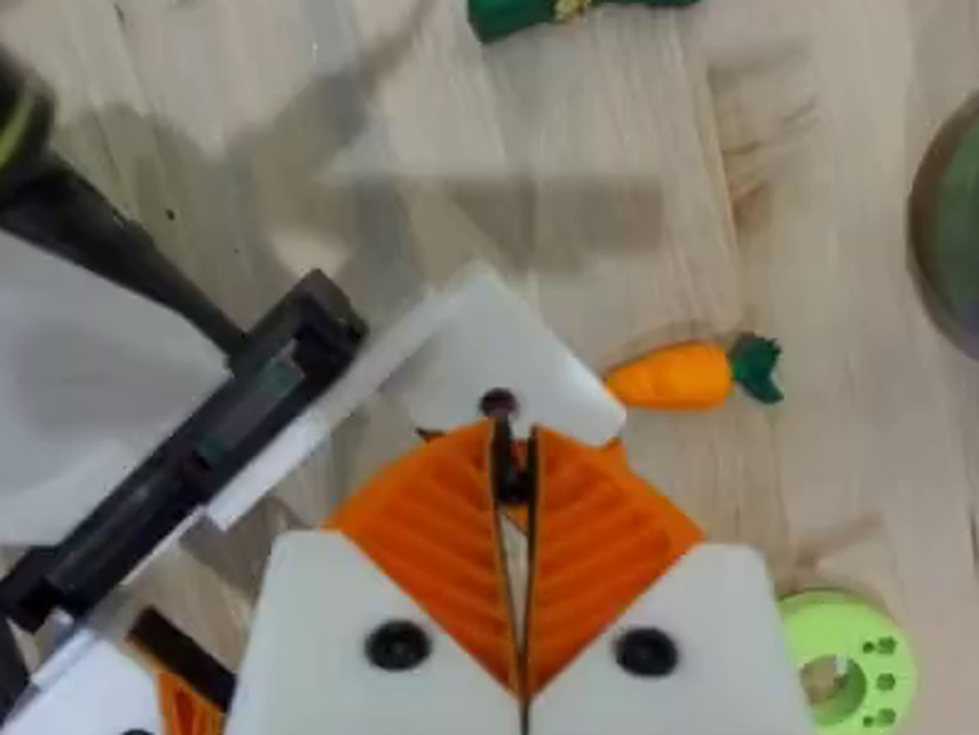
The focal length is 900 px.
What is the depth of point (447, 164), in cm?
38.1
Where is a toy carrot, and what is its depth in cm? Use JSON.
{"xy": [689, 376], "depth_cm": 38.3}
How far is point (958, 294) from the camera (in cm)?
37.5
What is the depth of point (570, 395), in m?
0.221
